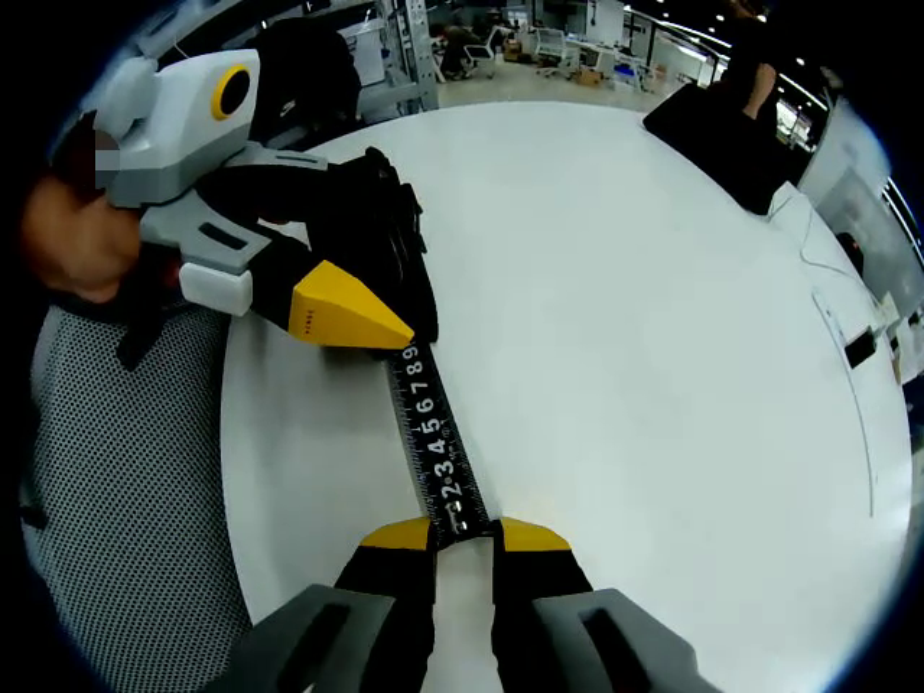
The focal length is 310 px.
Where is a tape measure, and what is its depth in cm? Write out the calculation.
Position in the image: (441, 469)
Endpoints: (406, 454), (459, 435)
Size in pixels = sqrt((459 - 406)**2 + (454 - 435)**2) = 56 px
Real size ~ 2.2 cm
Distance = focal length * real size / size in pixels = 310 * 2.2 / 56 = 12.2 cm
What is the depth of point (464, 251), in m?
0.191
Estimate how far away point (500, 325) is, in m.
0.166
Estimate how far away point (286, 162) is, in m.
0.128
